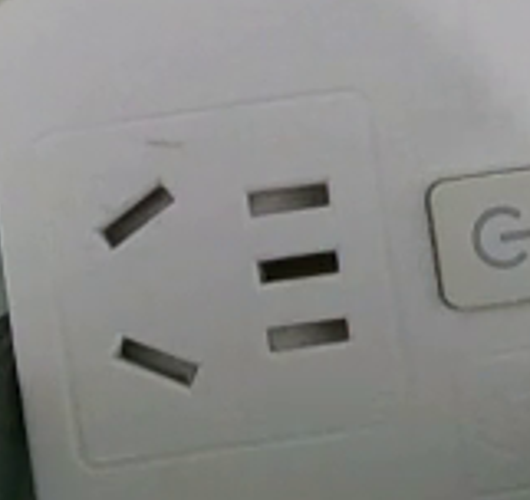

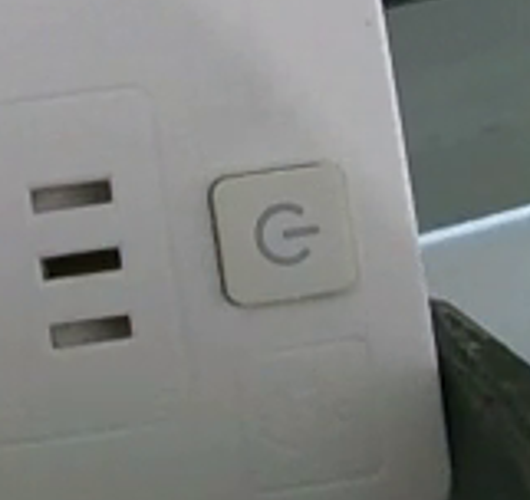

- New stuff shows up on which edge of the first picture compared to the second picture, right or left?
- left
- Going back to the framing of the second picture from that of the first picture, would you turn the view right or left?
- right
